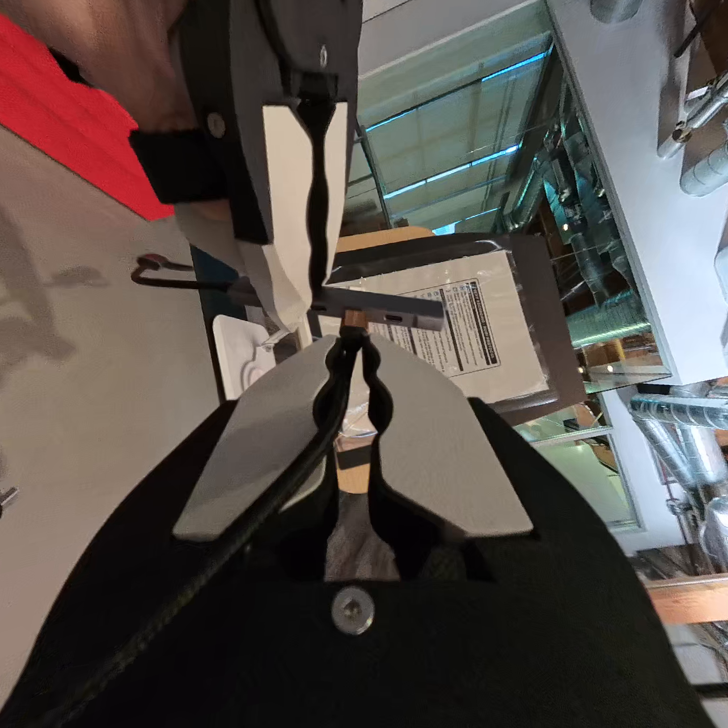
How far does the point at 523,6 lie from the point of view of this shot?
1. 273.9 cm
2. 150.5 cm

1

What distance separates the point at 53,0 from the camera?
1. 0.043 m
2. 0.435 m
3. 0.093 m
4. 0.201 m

3

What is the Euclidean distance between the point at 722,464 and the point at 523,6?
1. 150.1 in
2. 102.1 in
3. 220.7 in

1

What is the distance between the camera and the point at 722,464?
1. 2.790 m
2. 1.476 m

1

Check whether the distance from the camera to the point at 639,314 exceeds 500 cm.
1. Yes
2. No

2

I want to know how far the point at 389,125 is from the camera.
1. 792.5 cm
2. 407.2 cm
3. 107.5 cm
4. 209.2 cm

2

